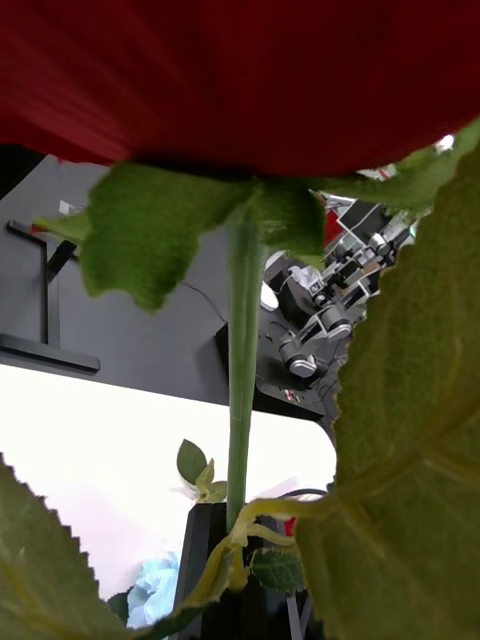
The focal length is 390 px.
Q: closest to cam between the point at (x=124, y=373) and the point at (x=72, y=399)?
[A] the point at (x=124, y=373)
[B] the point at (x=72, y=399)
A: [B]
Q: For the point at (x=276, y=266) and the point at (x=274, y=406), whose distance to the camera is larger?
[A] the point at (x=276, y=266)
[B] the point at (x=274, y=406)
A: [A]
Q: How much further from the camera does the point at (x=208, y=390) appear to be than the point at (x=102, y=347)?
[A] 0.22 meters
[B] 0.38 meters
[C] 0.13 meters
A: [B]
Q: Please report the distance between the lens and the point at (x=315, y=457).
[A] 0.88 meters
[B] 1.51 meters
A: [A]
